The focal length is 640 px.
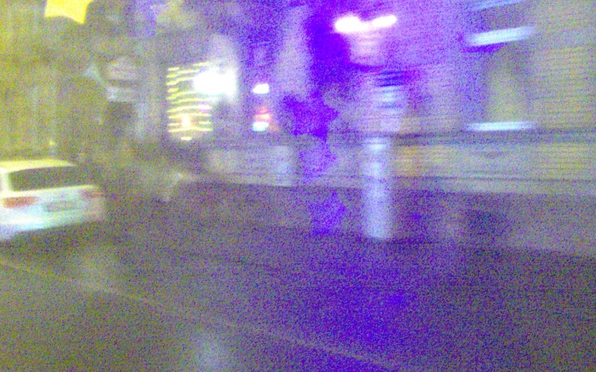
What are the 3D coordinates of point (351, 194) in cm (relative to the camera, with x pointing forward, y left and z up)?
(1125, -95, -15)

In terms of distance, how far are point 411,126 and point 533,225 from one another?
8.81 ft

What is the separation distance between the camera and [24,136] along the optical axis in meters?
22.2

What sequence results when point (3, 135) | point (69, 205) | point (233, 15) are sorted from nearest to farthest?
point (69, 205) < point (233, 15) < point (3, 135)

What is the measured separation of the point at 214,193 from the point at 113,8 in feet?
19.1

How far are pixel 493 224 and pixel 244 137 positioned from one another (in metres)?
6.30

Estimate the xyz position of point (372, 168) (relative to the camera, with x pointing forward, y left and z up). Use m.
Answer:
(11.14, -1.32, 0.30)

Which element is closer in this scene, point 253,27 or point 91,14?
point 253,27

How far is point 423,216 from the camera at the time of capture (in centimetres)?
1018

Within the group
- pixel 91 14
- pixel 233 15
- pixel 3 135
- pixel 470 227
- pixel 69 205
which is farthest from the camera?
pixel 3 135

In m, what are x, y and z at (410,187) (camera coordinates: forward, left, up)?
(10.51, -1.88, -0.02)

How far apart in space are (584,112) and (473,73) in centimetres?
203

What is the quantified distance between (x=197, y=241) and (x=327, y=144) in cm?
285

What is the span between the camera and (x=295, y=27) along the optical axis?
12570mm

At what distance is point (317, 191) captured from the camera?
1202 cm

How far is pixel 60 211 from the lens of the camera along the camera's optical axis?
11102 millimetres

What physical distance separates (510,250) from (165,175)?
9.58m

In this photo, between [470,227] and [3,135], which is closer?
[470,227]

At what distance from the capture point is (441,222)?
9.94 meters

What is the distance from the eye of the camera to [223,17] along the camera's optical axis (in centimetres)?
1355

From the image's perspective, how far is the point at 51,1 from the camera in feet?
68.1

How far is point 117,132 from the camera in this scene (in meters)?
18.1

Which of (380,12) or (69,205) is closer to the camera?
(380,12)
